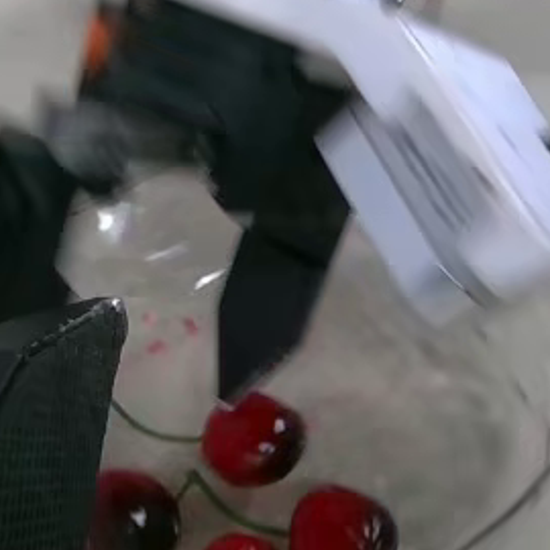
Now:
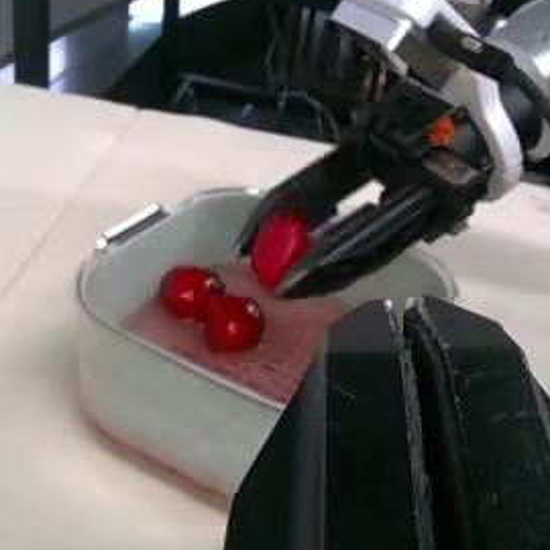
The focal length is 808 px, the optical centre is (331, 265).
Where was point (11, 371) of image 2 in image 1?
[36, 17]
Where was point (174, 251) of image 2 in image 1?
out of view
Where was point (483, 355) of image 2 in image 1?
on the gripper
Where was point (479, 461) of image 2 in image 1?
on the gripper
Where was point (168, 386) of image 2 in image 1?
out of view
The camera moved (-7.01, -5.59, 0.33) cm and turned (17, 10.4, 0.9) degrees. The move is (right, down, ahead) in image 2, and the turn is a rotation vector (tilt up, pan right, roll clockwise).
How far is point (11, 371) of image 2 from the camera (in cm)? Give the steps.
Same point in image 1: (36, 17)
Lens distortion: small
Without the rotation = (36, 17) rotated by (-17, -10.4, -0.9) degrees = (-128, 260)
Shift in x = -128 − 11 = -139 px
Pixels from centre = -128 − 331 = -459 px
Depth = (focal length × move right − pixels from centre × move ahead) / shift = (808 × (-7.01) − (-459) × 0.33) / (-139) = (-5664.08 − (-151.47)) / (-139) = -5512.61 / (-139) = 39.7 cm
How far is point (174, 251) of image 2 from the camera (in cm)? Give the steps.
Same point in image 1: out of view, so can't triangulate
Depth by eye ≈ 40.6 cm
